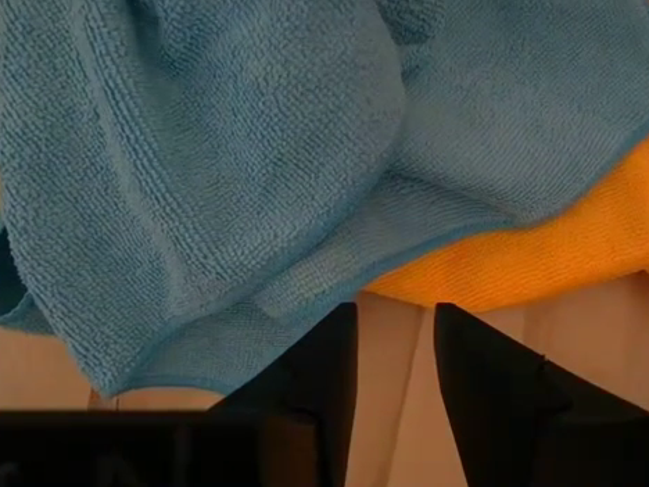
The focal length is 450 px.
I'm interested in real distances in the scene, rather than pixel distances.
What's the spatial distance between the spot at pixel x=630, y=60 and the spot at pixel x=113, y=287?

roughly 21.0 centimetres

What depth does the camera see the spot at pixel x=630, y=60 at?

It's roughly 17.2 centimetres from the lens.

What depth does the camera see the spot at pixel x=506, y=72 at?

Maybe 16.8 centimetres.

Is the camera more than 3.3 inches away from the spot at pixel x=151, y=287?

yes

